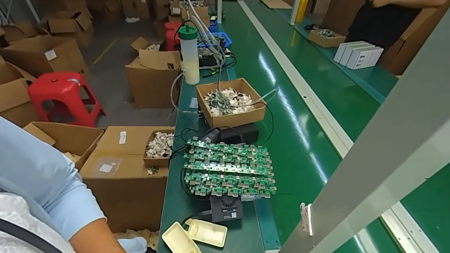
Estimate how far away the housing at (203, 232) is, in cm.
48.5
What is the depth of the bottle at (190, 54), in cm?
69.1
